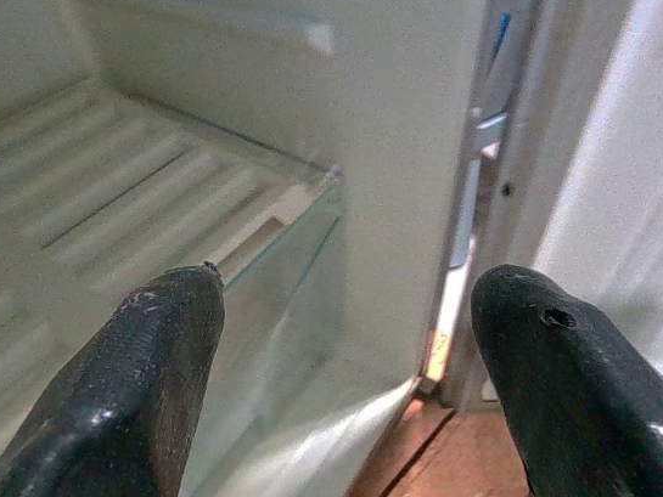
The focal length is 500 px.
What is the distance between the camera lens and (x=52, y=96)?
0.40m

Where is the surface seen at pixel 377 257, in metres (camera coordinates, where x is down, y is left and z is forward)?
(0.007, -0.035, 0.381)

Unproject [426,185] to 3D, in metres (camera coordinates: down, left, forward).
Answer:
(-0.039, -0.059, 0.310)

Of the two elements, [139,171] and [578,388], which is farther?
[139,171]

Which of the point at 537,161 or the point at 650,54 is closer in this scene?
the point at 650,54

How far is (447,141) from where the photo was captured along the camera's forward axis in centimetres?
28.1

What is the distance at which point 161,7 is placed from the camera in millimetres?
335

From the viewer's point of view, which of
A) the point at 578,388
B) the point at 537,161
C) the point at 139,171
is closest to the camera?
the point at 578,388

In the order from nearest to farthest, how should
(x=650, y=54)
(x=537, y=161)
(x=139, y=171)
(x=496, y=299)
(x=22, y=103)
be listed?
(x=496, y=299)
(x=650, y=54)
(x=537, y=161)
(x=139, y=171)
(x=22, y=103)

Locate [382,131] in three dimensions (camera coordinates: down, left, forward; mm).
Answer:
(-70, -30, 298)

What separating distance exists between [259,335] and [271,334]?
0.02 metres

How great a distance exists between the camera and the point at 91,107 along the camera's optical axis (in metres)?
0.38

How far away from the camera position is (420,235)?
0.34 m

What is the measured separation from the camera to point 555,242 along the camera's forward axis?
0.29 metres

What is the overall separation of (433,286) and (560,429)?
0.31 m

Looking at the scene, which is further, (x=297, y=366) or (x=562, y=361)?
(x=297, y=366)

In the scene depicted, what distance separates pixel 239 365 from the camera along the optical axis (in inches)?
13.66

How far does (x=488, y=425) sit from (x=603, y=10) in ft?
1.31

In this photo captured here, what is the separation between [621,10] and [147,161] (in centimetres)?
27.2

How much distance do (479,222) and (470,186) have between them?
0.03m

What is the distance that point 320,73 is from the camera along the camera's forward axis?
29.3cm

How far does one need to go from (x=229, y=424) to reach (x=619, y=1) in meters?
0.35

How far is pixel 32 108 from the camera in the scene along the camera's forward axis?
1.284 feet
